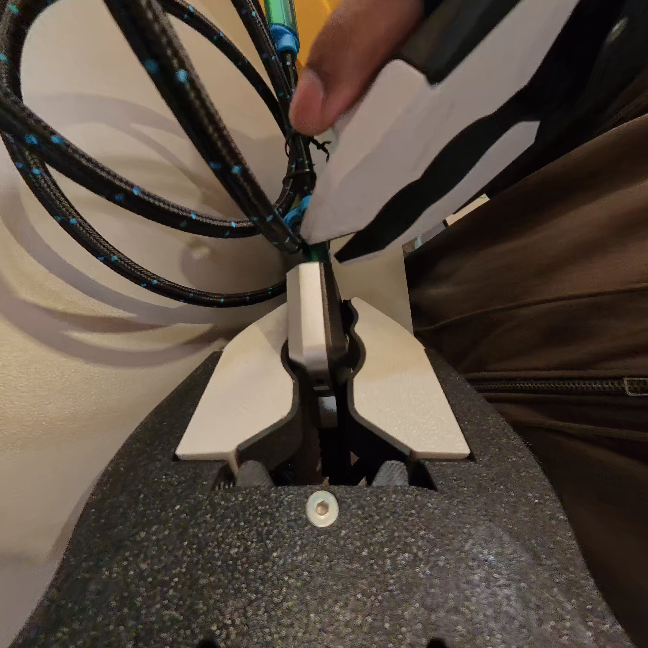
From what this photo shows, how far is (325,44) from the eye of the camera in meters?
0.08

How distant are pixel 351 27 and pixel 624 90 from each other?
278 mm

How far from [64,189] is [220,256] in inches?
2.53

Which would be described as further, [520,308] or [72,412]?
[520,308]

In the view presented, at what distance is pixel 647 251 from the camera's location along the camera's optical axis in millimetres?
172

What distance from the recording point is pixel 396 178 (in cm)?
8.5

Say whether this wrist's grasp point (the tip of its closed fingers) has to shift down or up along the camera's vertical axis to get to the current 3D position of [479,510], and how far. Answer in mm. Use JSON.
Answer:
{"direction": "down", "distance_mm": 46}

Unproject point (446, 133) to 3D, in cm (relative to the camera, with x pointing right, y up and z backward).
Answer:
(3.6, 5.6, -8.0)

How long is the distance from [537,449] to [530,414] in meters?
0.02

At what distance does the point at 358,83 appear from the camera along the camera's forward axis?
7.9cm

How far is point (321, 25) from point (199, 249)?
0.28 metres

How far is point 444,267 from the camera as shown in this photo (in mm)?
308

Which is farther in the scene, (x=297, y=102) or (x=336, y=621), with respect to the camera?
(x=297, y=102)

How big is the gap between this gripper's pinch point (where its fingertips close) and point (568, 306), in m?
0.18

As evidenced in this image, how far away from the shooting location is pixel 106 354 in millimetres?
102

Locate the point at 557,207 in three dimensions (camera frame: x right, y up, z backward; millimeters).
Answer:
(192, 96, -224)

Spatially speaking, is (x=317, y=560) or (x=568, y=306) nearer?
(x=317, y=560)

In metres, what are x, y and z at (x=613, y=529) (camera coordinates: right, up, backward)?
(0.171, -0.121, -0.160)

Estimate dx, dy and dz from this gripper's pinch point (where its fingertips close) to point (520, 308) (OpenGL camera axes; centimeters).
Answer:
(16.3, 0.3, -8.1)

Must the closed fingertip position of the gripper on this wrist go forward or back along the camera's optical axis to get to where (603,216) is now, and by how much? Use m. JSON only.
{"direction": "forward", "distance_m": 0.050}

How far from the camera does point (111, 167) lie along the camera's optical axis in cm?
12.2

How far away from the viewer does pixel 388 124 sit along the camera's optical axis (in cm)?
7.2

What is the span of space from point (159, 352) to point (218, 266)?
0.06m

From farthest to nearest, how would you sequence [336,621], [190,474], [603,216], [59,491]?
1. [603,216]
2. [59,491]
3. [190,474]
4. [336,621]

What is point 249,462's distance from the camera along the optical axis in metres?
0.06

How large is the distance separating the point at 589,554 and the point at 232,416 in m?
0.24

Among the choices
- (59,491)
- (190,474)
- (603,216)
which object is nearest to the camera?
(190,474)
